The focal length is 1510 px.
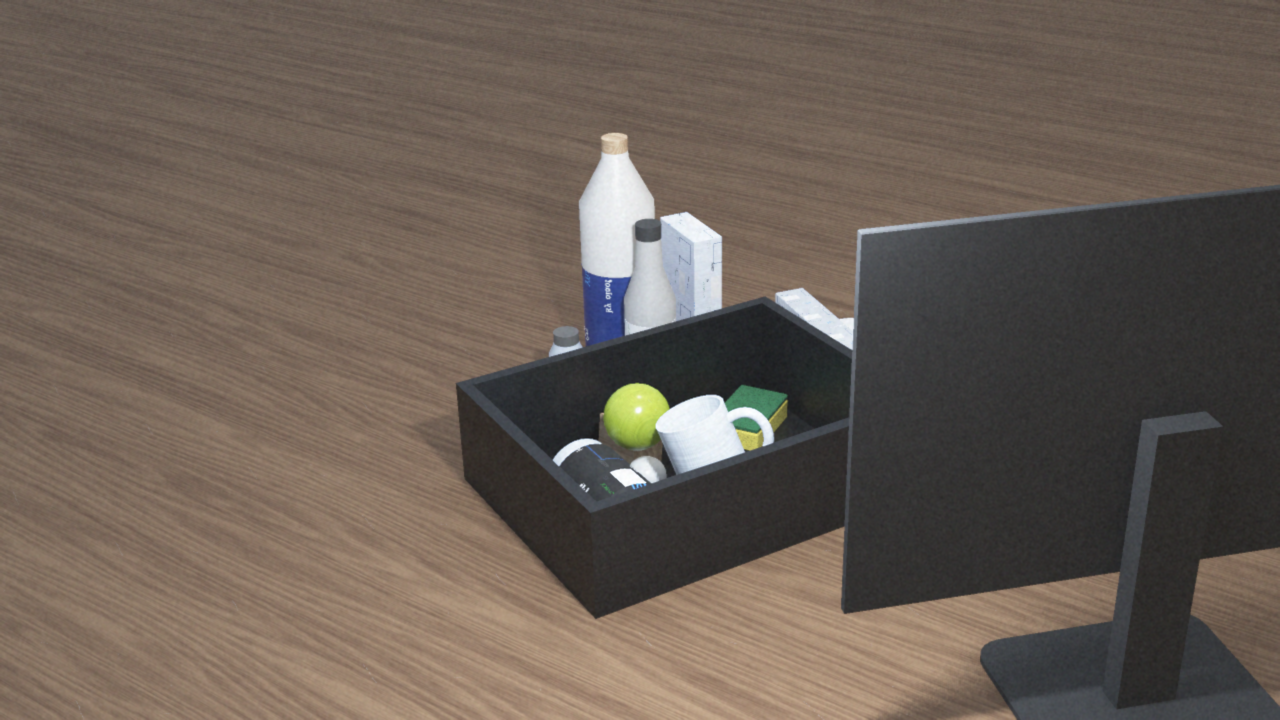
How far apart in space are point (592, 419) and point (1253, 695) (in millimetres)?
745

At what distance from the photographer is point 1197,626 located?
1.39 m

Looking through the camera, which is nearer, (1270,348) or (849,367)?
(1270,348)

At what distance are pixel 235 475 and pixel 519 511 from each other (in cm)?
35.9

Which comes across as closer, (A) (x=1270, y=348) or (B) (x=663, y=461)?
(A) (x=1270, y=348)

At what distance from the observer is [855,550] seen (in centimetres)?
118.5

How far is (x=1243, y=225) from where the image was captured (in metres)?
1.12

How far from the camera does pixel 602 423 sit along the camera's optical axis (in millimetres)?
1673

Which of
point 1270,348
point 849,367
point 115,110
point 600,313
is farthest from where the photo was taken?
point 115,110

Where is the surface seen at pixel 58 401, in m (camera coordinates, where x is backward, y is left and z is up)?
(-1.849, 0.713, -0.051)

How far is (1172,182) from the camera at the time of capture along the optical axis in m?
2.42

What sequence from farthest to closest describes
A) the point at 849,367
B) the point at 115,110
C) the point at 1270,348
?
the point at 115,110
the point at 849,367
the point at 1270,348

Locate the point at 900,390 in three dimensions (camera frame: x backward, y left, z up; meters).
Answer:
(-1.127, -0.195, -0.023)

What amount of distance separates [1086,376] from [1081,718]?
31.7cm

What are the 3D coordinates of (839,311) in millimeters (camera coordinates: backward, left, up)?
(-2022, -267, 65)

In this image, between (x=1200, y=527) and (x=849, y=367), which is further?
(x=849, y=367)

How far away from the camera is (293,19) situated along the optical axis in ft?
11.41

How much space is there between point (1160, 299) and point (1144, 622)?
0.937ft

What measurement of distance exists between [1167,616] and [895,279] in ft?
1.34

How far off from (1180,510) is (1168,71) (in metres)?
1.97

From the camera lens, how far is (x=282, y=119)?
281.9 centimetres

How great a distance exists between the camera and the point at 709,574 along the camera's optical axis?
1.49 m

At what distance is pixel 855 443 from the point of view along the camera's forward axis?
1140 mm
